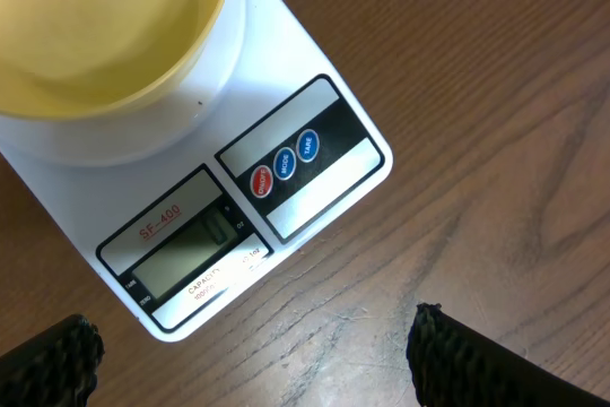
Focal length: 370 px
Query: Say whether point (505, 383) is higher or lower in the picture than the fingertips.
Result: Point (505, 383) is lower in the picture.
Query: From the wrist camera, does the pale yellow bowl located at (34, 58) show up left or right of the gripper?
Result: Easy: left.
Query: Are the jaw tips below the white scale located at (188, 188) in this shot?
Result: Yes.
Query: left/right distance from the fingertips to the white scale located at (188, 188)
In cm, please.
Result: 3.2 cm to the left, roughly.
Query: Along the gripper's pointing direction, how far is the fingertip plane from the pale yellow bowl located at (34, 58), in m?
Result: 0.093 m along the approach axis.
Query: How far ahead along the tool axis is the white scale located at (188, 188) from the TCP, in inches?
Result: About 3.5 in.
